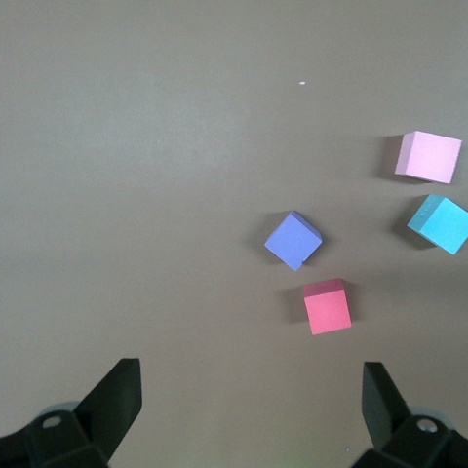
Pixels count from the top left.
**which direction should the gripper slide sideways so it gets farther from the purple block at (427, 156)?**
left

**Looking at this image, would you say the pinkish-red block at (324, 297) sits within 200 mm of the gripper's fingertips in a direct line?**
No.

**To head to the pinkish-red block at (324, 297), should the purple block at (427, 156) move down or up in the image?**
down

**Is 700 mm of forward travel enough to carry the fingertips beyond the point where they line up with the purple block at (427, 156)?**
Yes.

